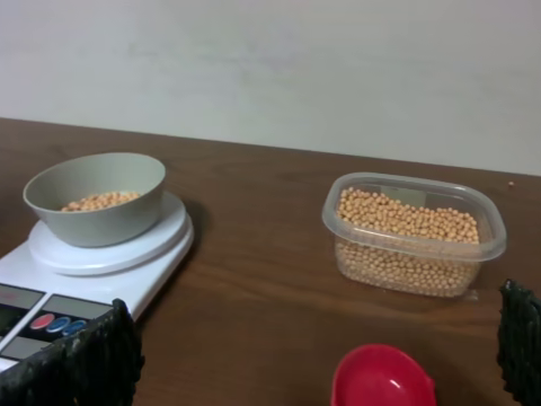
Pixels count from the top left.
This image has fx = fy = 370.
range to the scale seen at <18, 305> from gripper tips: 306 mm.
